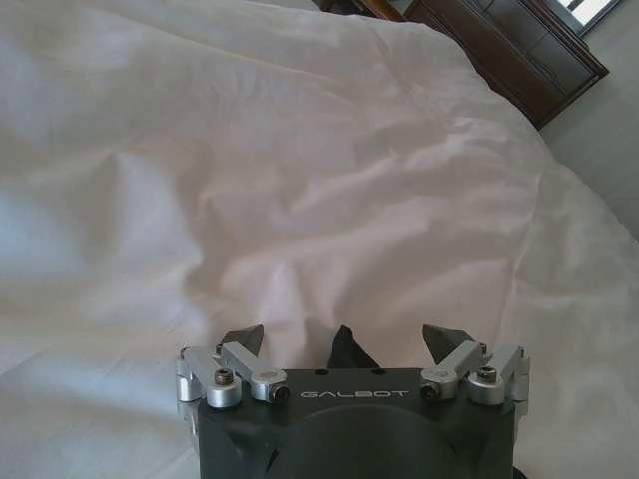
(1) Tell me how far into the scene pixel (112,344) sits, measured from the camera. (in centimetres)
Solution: 17.2 centimetres, roughly.
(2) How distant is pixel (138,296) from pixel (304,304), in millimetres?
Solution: About 92 millimetres apart.
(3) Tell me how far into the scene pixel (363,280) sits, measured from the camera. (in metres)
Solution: The depth is 0.285 metres.
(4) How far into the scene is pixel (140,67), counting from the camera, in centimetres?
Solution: Looks like 27.5 centimetres.
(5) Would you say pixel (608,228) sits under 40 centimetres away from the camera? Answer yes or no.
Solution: no
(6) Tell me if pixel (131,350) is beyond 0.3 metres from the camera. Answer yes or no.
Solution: no
